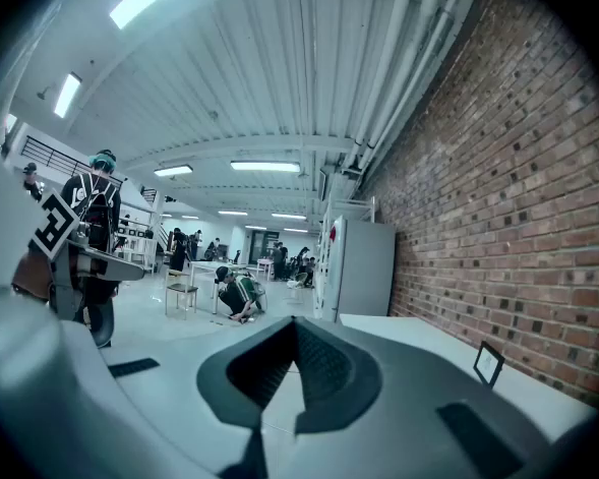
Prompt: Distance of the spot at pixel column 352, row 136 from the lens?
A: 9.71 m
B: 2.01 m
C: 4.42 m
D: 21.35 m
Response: B

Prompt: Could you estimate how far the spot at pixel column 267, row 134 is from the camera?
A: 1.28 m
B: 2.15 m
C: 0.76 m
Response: B

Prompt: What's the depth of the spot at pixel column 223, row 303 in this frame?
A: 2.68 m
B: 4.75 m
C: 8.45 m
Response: A

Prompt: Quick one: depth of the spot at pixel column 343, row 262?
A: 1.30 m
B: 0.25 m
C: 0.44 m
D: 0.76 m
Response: A

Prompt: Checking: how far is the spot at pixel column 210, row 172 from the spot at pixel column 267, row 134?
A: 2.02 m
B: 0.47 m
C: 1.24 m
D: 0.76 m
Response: A

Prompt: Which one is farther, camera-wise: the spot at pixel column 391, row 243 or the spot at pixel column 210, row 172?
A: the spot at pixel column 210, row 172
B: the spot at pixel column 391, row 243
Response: A

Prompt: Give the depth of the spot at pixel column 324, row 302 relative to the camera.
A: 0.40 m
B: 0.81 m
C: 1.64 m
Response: C

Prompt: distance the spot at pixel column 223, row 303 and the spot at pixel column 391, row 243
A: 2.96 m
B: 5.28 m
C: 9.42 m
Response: A

